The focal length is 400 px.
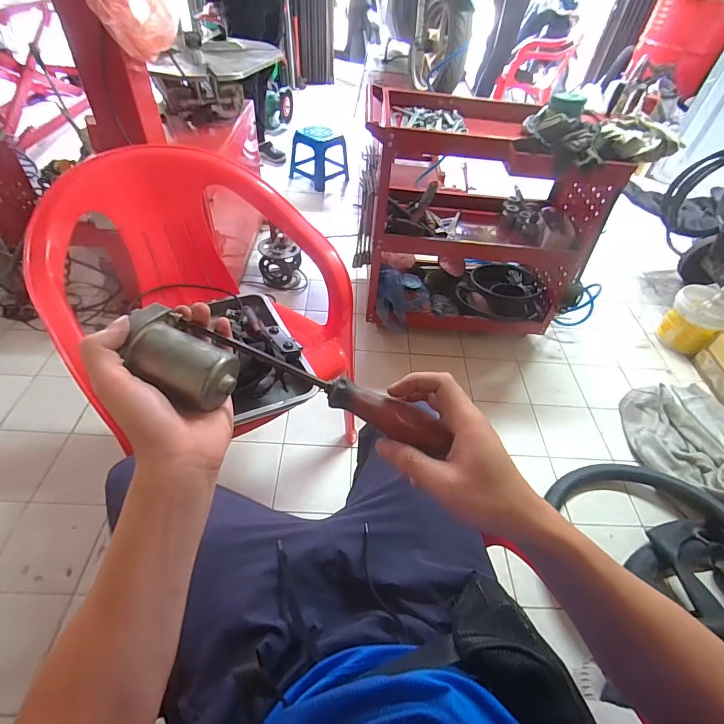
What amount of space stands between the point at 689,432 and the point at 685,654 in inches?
49.63

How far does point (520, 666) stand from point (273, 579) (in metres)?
0.265

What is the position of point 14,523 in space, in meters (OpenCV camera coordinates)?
(-0.806, 0.373, 0.934)

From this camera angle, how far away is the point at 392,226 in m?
1.212

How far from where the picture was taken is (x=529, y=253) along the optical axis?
1.465m

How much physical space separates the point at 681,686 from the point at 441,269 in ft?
4.676

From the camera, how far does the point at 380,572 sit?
471 millimetres

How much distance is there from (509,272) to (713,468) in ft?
2.950

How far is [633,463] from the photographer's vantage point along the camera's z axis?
1.176 metres

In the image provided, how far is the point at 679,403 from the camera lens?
133.2cm

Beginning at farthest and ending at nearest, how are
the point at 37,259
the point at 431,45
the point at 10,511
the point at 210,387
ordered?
1. the point at 431,45
2. the point at 10,511
3. the point at 37,259
4. the point at 210,387

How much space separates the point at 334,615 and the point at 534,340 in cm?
129.5

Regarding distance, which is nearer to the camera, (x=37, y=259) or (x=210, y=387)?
(x=210, y=387)

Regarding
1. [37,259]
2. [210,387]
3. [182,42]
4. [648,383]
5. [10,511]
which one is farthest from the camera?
[648,383]

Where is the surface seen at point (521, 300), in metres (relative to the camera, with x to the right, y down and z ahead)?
(0.573, -0.219, 1.448)

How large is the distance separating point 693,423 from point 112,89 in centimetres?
184.0

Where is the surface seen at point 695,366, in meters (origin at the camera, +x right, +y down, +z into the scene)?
(1.223, 0.016, 1.477)

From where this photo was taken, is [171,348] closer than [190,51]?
Yes

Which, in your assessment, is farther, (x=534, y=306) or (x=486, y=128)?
(x=534, y=306)

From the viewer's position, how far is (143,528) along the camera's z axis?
280 millimetres

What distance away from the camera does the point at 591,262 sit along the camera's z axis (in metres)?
1.924

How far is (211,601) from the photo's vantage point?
0.436 metres

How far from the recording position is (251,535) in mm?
490
